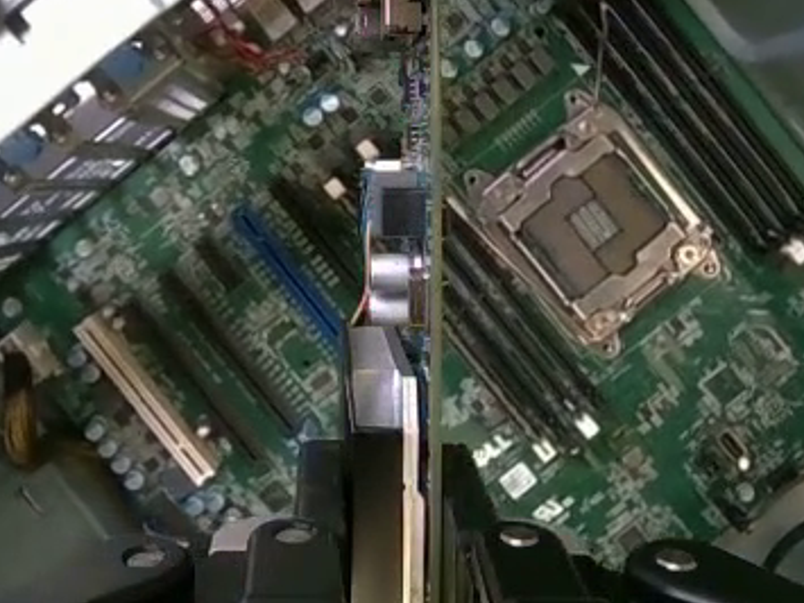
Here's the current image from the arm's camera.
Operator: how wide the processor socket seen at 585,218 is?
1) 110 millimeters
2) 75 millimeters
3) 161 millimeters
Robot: 2
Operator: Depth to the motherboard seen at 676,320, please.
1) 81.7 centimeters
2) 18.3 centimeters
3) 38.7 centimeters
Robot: 3
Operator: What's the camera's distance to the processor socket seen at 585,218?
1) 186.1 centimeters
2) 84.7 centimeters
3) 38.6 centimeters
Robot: 3
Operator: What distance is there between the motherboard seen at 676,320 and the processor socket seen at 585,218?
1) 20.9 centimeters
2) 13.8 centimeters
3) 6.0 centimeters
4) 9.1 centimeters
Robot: 3
